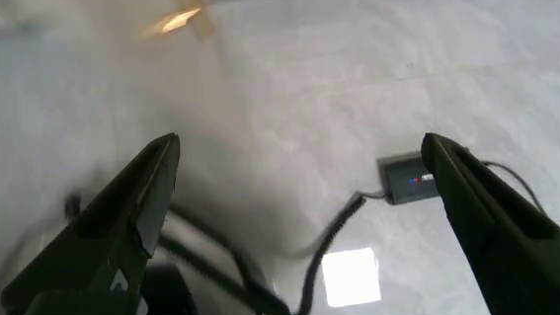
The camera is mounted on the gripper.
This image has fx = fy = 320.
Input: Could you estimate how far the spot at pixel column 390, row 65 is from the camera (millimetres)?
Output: Roughly 801 millimetres from the viewpoint.
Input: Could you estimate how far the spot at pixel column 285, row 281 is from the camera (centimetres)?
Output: Depth: 75.3 centimetres.
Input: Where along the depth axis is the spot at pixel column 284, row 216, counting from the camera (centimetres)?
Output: 77.0 centimetres, roughly.
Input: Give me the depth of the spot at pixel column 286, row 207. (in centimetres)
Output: About 77.2 centimetres from the camera.
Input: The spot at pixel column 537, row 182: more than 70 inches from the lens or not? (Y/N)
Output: N
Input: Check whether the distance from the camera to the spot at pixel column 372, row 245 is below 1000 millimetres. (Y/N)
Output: Y
